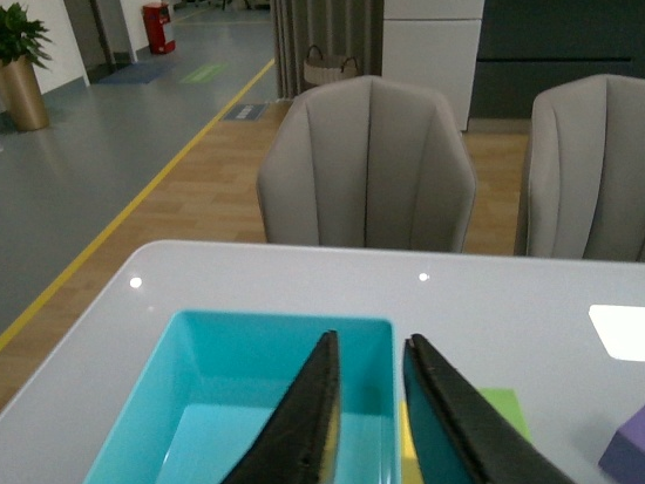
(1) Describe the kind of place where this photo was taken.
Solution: It is an indoor space with wood-look and grey flooring, a yellow floor line, and a potted plant off to one side.
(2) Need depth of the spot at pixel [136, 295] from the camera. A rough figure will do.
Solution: Around 71 cm.
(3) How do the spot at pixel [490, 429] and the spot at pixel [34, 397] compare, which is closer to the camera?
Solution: The spot at pixel [490, 429], I think.
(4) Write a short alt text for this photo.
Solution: A robot gripper reaches over a white table with an open turquoise bin and some colourful objects, with grey chairs behind it.
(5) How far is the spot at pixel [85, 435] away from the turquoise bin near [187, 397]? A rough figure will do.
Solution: Roughly 12 cm in a straight line.
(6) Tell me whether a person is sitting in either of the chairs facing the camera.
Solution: No, both chairs are empty.
